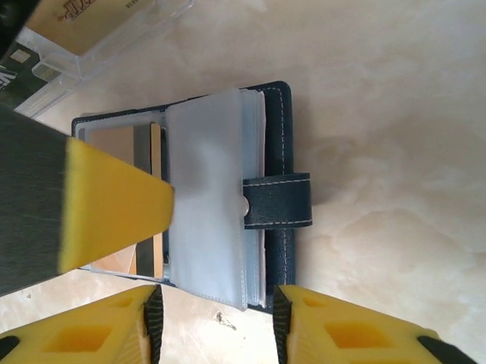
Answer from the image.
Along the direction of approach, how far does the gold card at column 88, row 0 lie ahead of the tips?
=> Approx. 14.9 centimeters
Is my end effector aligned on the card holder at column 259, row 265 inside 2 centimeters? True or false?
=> False
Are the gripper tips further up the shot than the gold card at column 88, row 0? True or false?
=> False
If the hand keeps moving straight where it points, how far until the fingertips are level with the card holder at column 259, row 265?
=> Approx. 4.7 centimeters
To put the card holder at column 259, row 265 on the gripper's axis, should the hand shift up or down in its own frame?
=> Down
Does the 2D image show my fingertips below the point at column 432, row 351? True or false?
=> False
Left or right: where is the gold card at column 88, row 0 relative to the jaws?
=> Left
